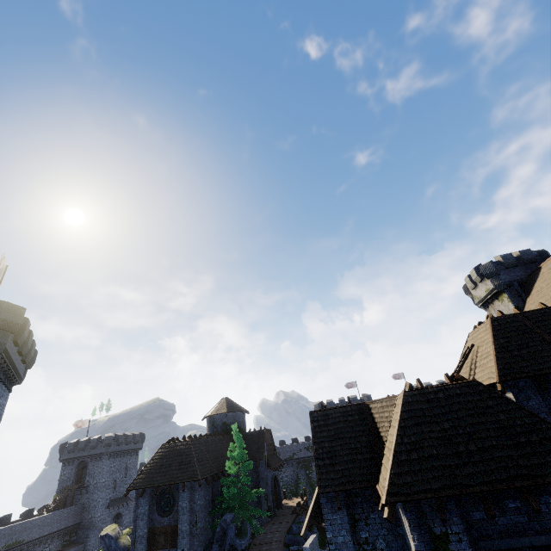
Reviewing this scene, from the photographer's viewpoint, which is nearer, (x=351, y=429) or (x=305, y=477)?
(x=351, y=429)

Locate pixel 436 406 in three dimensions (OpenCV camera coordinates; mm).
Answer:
(6479, 5298, 11117)

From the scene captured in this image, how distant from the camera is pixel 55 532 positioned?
4428cm

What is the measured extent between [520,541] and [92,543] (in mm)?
65003

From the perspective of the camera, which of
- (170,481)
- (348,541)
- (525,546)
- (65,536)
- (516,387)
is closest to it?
(525,546)

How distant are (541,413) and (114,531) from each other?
32.6 m

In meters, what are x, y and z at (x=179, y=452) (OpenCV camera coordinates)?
(-9.17, 16.91, 26.33)

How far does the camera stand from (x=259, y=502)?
32.2m

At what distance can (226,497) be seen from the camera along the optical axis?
80.1ft

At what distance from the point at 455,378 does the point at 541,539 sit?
5.19 metres

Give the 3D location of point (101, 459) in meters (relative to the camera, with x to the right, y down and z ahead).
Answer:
(-33.34, 35.15, 52.69)

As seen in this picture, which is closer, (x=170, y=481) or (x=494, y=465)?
(x=494, y=465)

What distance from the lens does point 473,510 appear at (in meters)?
8.73

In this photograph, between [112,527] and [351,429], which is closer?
[351,429]

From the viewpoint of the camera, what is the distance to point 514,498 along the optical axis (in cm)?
866

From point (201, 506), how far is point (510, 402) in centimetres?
2532

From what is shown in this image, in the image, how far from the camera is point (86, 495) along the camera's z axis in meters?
50.4

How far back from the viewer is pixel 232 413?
38062mm

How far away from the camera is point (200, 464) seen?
83.1 ft

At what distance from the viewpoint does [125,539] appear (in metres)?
23.8

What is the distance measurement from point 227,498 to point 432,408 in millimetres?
22384

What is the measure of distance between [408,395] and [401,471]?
10.2ft

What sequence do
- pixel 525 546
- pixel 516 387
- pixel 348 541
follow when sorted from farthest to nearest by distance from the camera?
pixel 516 387 > pixel 348 541 > pixel 525 546
